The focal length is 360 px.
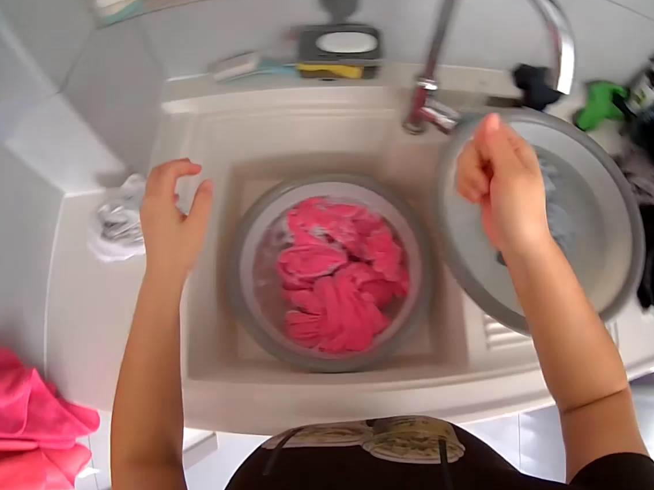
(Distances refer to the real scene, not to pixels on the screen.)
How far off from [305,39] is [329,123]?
19.1 cm

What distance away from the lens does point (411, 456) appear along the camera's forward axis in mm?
234

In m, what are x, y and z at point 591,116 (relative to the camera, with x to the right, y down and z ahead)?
(0.574, -0.285, 0.582)

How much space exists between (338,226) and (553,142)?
50.8cm

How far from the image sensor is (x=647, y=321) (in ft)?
1.510

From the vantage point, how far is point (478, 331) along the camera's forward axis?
1.705ft

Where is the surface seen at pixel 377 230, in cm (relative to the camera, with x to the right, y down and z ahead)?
(9.9, -2.9, 69.2)

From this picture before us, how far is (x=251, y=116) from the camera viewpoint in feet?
2.101

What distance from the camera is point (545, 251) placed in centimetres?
25.0

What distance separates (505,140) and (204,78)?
1.823ft

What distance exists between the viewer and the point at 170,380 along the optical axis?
12.85 inches

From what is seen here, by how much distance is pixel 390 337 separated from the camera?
2.020ft

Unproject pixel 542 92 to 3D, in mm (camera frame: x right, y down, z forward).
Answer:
(419, -306, 561)

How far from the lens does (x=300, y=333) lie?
663mm

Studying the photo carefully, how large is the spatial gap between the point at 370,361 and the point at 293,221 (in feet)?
1.027

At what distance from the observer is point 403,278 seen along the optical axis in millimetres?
673
